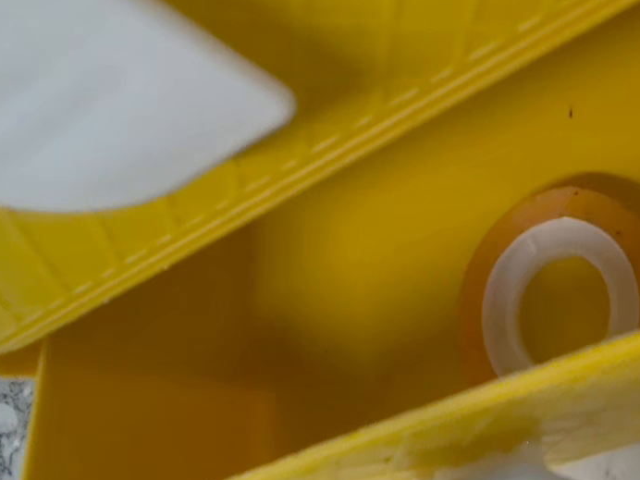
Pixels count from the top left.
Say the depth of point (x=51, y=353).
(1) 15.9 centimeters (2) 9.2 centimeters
(1) 15.9 centimeters
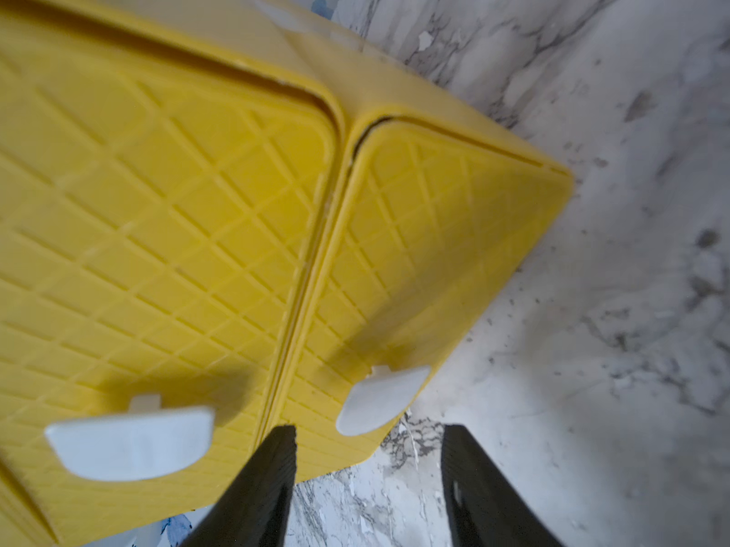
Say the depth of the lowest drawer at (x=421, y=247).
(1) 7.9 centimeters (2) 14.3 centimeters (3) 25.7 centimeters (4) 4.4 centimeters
(1) 7.9 centimeters
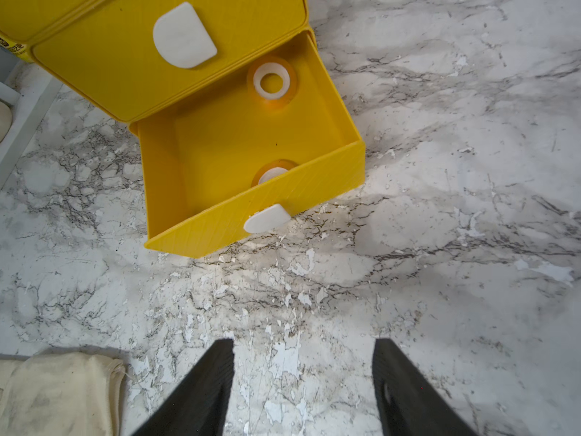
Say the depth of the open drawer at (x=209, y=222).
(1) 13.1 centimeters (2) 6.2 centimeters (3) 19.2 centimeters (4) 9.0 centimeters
(3) 19.2 centimeters
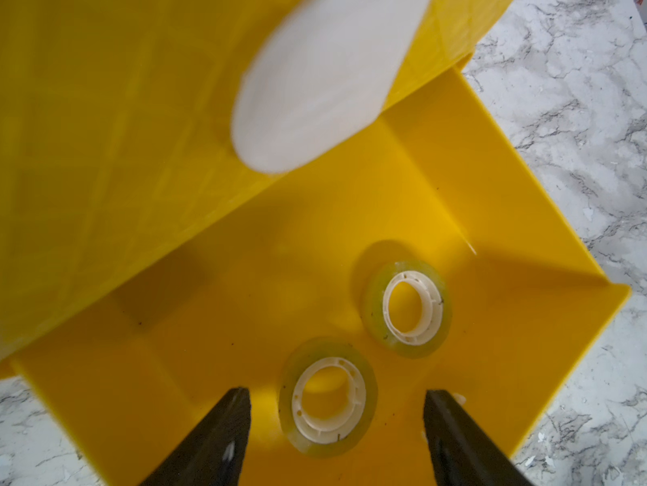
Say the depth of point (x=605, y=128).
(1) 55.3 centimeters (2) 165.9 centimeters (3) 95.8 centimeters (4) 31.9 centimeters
(4) 31.9 centimeters
